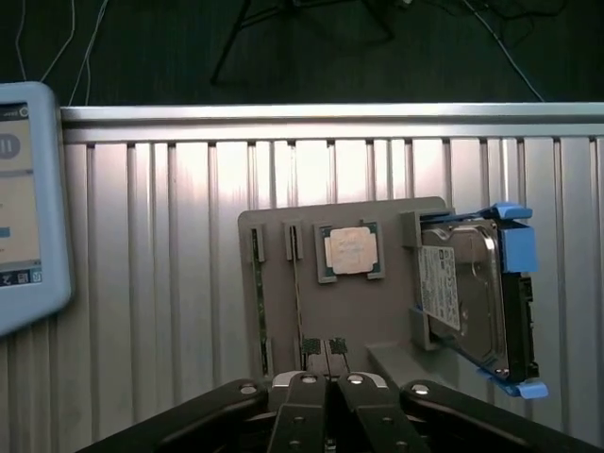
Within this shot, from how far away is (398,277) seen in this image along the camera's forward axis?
14.47 inches

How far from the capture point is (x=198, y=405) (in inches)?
3.53

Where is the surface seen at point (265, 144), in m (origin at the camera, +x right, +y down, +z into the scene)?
(-0.035, -0.087, 0.375)

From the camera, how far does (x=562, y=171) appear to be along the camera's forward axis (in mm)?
388

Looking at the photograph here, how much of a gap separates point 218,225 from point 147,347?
0.139 meters

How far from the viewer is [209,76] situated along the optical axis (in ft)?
3.922

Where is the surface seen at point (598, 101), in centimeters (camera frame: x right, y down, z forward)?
(102.0, -44.5, 125.9)

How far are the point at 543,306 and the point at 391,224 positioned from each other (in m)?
0.185

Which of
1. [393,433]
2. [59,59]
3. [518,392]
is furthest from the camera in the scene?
[59,59]

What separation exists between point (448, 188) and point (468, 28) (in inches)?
45.52

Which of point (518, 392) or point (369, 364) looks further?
point (369, 364)

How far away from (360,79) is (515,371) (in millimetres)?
1150

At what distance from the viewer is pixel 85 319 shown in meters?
0.360

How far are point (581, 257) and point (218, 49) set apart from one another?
1.170 m

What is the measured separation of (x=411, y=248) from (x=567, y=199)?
18.0cm

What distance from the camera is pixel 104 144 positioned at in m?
0.366

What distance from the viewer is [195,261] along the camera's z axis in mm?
367

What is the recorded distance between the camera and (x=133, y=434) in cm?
7.8

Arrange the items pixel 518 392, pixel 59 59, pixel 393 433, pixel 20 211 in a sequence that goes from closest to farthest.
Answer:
pixel 393 433
pixel 518 392
pixel 20 211
pixel 59 59

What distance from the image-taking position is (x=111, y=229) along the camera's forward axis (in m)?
0.364

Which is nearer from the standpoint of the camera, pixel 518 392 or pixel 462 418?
pixel 462 418

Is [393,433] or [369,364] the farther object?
[369,364]

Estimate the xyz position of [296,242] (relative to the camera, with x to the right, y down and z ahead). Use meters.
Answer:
(-0.004, 0.010, 0.343)
